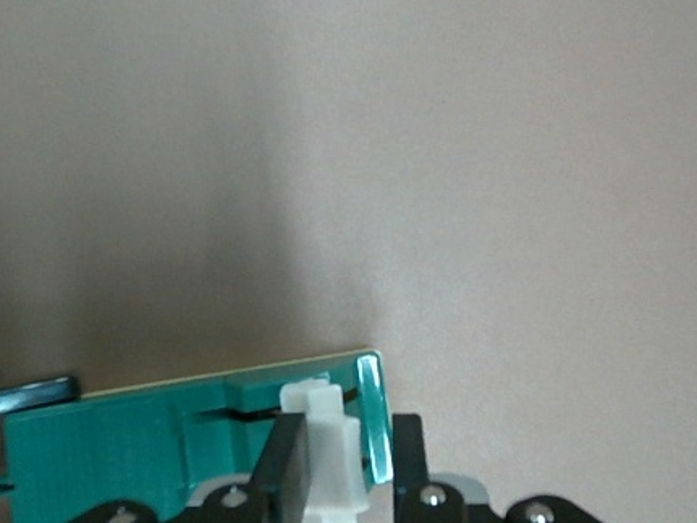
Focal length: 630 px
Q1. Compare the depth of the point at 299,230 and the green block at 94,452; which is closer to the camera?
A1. the green block at 94,452

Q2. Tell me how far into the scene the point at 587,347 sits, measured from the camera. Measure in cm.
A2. 24.6cm

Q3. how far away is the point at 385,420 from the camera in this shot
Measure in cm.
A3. 21.1cm

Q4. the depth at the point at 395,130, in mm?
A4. 244mm

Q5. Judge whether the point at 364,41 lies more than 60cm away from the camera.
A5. no

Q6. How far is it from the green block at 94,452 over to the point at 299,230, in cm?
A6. 10.0cm

